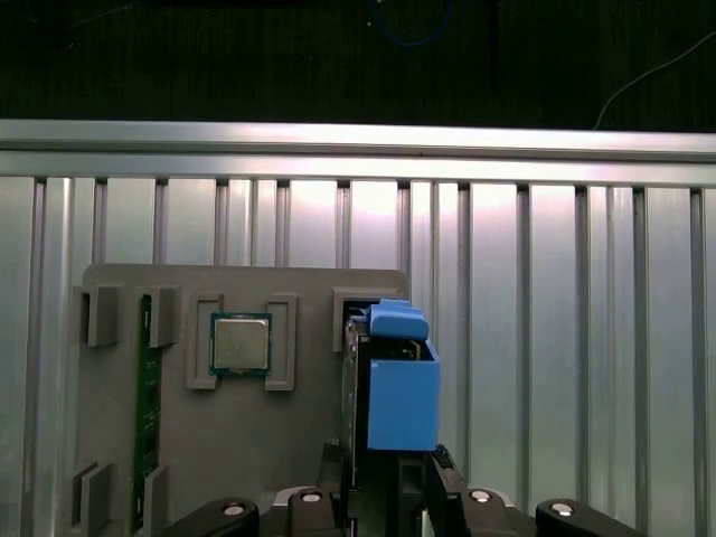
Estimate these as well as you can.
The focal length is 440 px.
Query: i need the depth for the processor chip at x=239, y=335
[centimetres] Reply in plain English.
Result: As far as I can tell, the processor chip at x=239, y=335 is 26.3 centimeters from the camera.
Query: Tell me the width of the processor chip at x=239, y=335 in the real world. [centimetres] Reply in plain English.
Result: The processor chip at x=239, y=335 is roughly 3.5 centimeters across.
